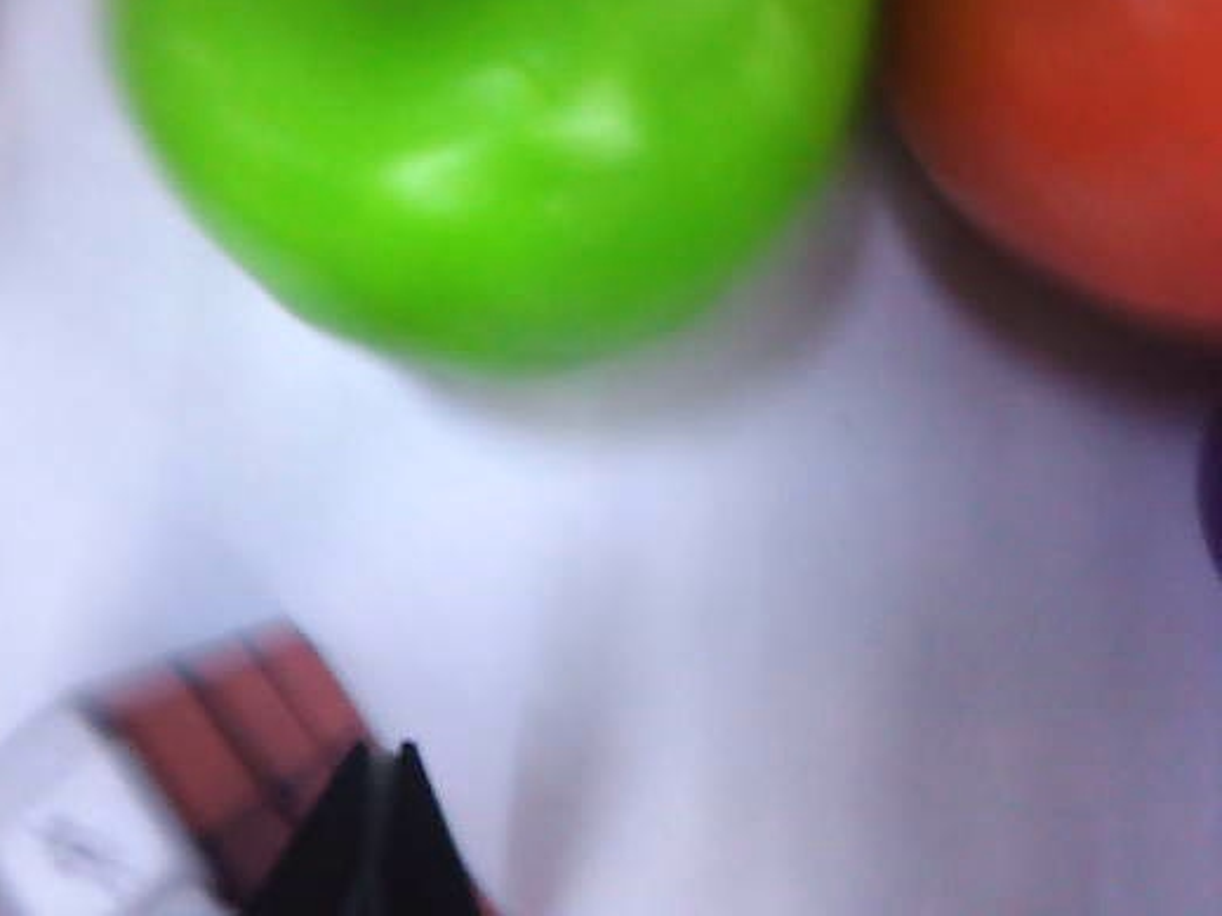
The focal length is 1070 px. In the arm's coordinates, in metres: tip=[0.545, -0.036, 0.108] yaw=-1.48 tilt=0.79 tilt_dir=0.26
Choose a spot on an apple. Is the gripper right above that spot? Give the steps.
Apple: at (493, 62)
Spot straight below the gripper: (492, 703)
Error right in the image: about 0.012 m
Error up in the image: about 0.060 m
Image right, in the arm's axes = (cos(yaw), sin(yaw)) = (cos(-1.48), sin(-1.48)) = (0.091, -0.996)
Image up, in the arm's axes = (-sin(yaw), cos(yaw)) = (0.996, 0.091)
Move = error right * image right + error up * image up = 0.012 * (0.091, -0.996) + 0.060 * (0.996, 0.091) = (0.061, -0.006) m
Goal = tip + move = (0.545, -0.036) + (0.061, -0.006) = (0.606, -0.042) m
Distance to move = sqrt(0.061^2 + (-0.006)^2) = 0.061 m
Lined up (within 0.02 m)? 0.061 >= 0.02, so no
